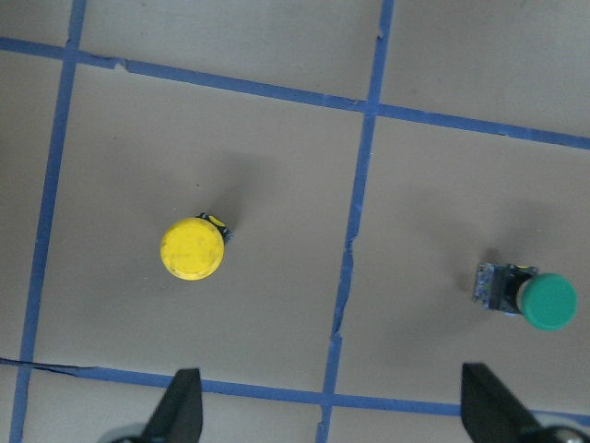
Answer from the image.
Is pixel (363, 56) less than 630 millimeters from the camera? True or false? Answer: true
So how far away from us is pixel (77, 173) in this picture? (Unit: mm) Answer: 375
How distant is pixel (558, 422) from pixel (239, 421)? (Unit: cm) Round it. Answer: 31
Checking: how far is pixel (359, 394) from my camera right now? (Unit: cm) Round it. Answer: 40
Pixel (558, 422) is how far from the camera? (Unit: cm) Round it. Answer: 41
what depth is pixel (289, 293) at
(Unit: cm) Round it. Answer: 39
